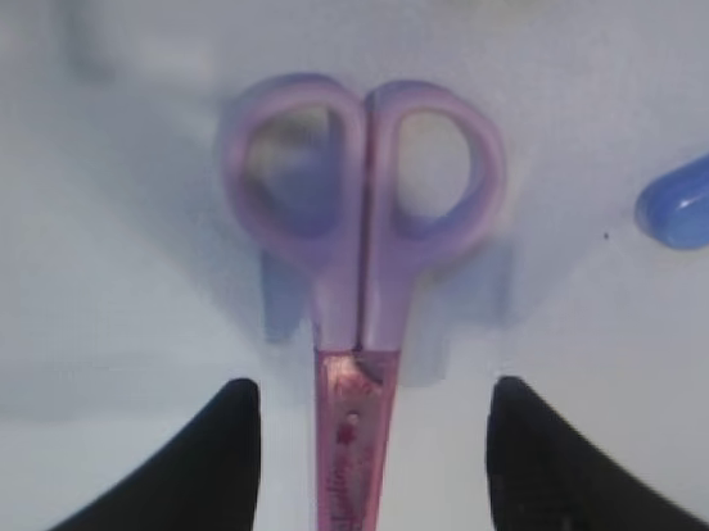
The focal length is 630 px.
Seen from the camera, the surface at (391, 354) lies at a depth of 14 centimetres.
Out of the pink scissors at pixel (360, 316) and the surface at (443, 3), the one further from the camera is the pink scissors at pixel (360, 316).
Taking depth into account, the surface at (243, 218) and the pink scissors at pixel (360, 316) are 3 centimetres apart.
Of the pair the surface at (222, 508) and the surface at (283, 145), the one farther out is the surface at (283, 145).
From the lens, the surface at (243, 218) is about 13 centimetres away.
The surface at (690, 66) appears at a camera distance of 12 centimetres.
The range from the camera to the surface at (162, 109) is 12 centimetres.
